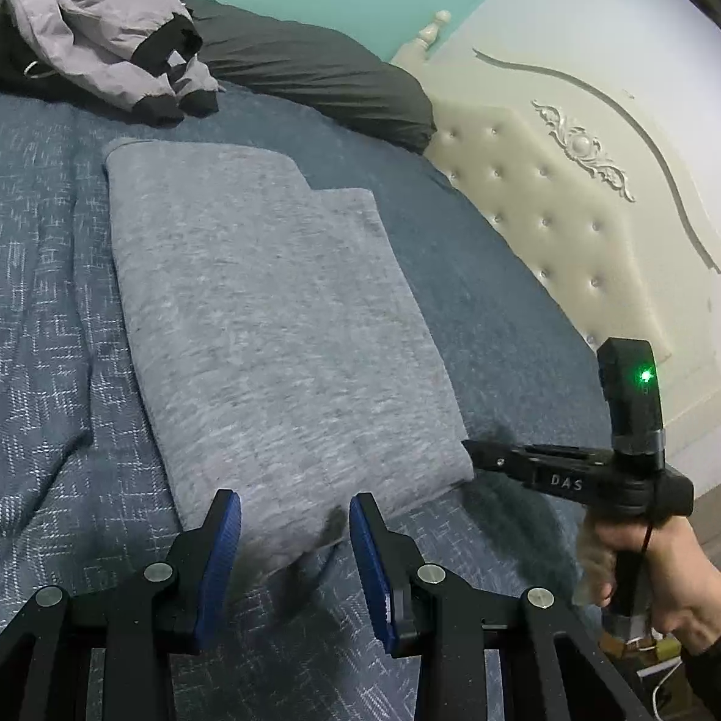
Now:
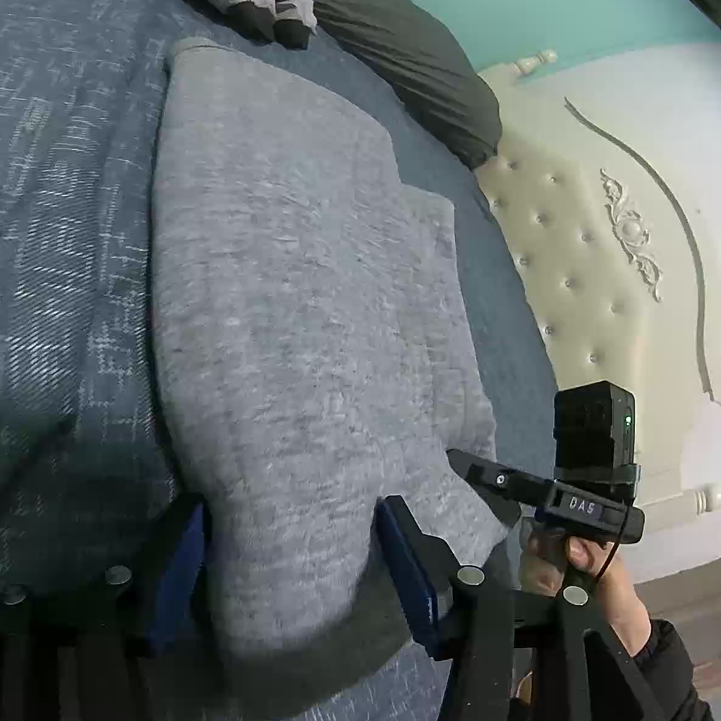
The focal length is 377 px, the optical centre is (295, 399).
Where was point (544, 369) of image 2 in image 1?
[551, 311]
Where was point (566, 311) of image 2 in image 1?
[553, 249]
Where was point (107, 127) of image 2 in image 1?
[67, 248]
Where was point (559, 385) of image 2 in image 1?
[573, 322]
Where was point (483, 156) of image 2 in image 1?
[424, 137]
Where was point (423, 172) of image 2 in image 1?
[366, 176]
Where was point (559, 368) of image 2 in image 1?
[567, 305]
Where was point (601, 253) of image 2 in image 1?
[563, 180]
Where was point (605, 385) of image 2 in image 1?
moved
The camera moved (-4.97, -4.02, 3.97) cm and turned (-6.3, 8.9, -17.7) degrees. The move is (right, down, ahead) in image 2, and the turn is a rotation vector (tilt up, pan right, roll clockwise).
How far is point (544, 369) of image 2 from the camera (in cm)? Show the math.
Match in image 1: (551, 311)
Lens distortion: too large to triangulate
Depth ≈ 68.9 cm
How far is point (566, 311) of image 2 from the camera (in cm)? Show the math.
Match in image 1: (553, 249)
Lens distortion: too large to triangulate
Depth ≈ 72.0 cm
